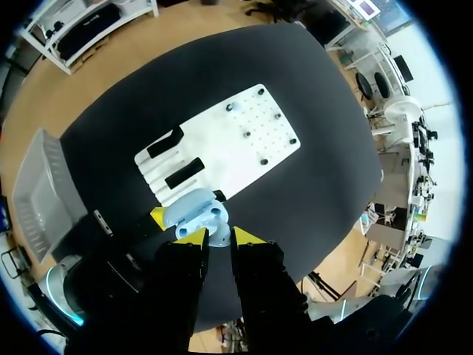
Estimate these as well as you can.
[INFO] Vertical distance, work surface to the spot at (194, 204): 6.0 inches
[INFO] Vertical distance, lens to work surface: 11.1 inches
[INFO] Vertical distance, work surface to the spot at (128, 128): 0.0 inches
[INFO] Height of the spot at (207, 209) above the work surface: 6.0 inches
